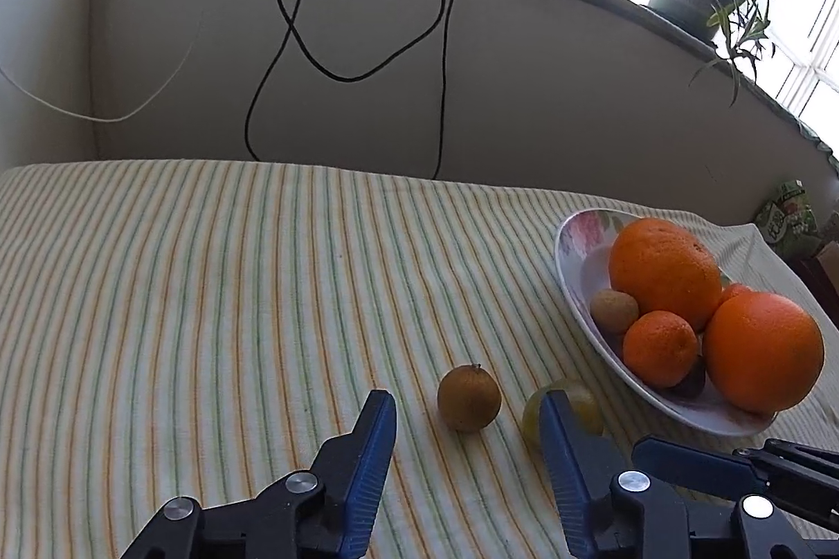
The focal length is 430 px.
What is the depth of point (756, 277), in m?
0.385
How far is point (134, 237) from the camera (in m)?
0.171
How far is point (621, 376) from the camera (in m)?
0.172
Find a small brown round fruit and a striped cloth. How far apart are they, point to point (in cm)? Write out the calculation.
Small brown round fruit: pixel (470, 398), depth: about 15.6 cm
Striped cloth: pixel (136, 335), depth: about 14.0 cm
Gap across the image: about 14.4 cm
Depth gap = 15.6 - 14.0 = 1.6 cm
Distance = sqrt(gap across the image^2 + depth gap^2) = sqrt(14.4^2 + 1.6^2) = 14.5 cm
